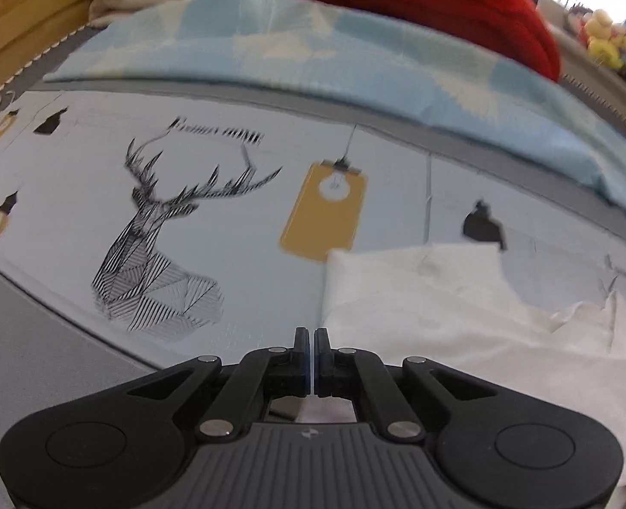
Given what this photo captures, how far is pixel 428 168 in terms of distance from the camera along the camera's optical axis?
1.109ft

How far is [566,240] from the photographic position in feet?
1.013

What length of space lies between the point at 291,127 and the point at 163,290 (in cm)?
23.0

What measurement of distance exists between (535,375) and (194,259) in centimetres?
29.9

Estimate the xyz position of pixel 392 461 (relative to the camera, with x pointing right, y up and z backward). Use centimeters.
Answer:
(1.5, -3.9, -5.0)

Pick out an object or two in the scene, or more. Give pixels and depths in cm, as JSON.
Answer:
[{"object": "light-blue patterned cloth", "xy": [321, 56], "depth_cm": 41.5}, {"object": "pale printed mat", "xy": [235, 237], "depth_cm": 26.5}, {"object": "small white garment", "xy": [471, 314], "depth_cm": 22.8}]

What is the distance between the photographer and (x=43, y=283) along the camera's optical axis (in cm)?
22.0

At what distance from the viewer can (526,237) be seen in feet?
0.991

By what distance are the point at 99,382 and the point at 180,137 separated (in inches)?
10.59

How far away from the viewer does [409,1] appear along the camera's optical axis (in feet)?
1.324

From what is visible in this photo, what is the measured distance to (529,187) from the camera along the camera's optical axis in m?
0.349

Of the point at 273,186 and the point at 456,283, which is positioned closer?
the point at 456,283

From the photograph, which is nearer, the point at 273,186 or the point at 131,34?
the point at 273,186

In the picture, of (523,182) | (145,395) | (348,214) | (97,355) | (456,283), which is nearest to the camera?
(145,395)

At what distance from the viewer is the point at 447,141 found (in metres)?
0.375

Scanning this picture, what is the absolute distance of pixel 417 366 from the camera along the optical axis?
9.2 centimetres

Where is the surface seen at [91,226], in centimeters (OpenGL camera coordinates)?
(-21.6, 2.8, -25.7)

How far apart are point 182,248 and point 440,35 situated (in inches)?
20.82
